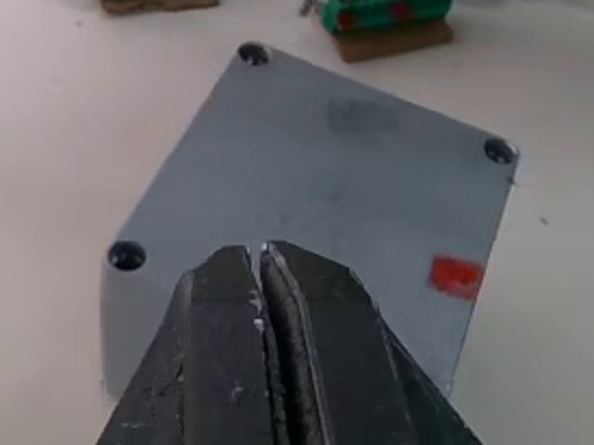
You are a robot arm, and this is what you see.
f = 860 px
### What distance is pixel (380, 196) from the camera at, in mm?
Roughly 183 millimetres from the viewpoint.

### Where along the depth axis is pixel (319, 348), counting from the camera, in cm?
Maybe 7.3 centimetres.

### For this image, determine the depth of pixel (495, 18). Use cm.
31.8 centimetres from the camera.

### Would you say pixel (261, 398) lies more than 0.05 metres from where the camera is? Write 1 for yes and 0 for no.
1

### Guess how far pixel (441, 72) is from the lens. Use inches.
Estimated at 11.7 inches.

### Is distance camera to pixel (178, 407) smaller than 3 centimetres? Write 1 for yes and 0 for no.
0

